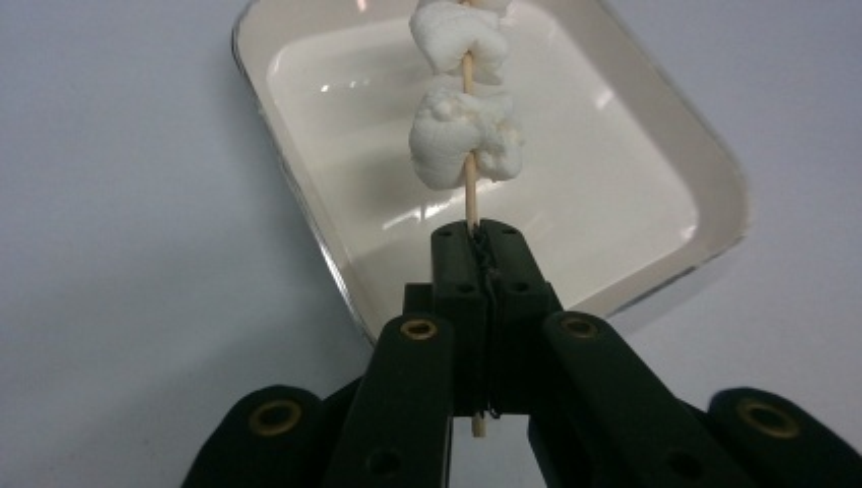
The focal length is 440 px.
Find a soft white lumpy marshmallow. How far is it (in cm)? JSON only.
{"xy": [462, 123], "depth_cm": 9.1}
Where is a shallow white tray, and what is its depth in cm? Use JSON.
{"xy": [623, 202], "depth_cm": 16.7}
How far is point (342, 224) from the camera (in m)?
0.143
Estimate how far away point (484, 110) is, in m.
0.093
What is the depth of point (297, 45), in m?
0.168
